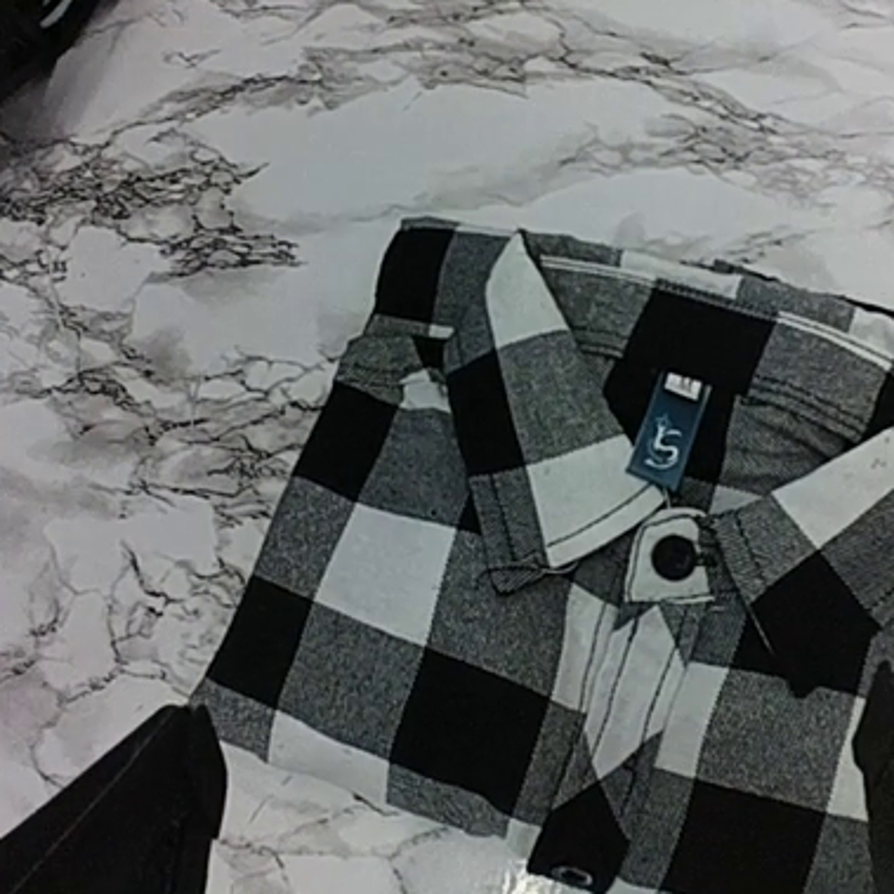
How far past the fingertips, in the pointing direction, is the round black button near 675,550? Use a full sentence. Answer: The axial distance from the jaws to the round black button near 675,550 is 11.1 centimeters.
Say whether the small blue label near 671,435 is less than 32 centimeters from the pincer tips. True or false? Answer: true
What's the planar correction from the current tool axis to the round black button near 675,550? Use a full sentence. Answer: To line the gripper up with the round black button near 675,550 in its own frame, it should move 4.4 centimeters right and 6.0 centimeters down.
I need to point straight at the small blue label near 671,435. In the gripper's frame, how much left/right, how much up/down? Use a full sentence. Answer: To line the gripper up with the small blue label near 671,435 in its own frame, it should move 4.4 centimeters right and 3.5 centimeters down.
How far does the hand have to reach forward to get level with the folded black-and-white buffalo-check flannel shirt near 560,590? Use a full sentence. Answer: To be level with the folded black-and-white buffalo-check flannel shirt near 560,590, the gripper must still advance 10.9 centimeters.
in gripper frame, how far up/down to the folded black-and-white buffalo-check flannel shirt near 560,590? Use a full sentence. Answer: In the gripper frame, the vertical correction needed to align with the folded black-and-white buffalo-check flannel shirt near 560,590 is 7.3 centimeters down.
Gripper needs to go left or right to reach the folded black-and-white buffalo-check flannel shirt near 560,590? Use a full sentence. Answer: The side of the gripper that the folded black-and-white buffalo-check flannel shirt near 560,590 is on is the right.
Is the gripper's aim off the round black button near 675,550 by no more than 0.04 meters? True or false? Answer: false
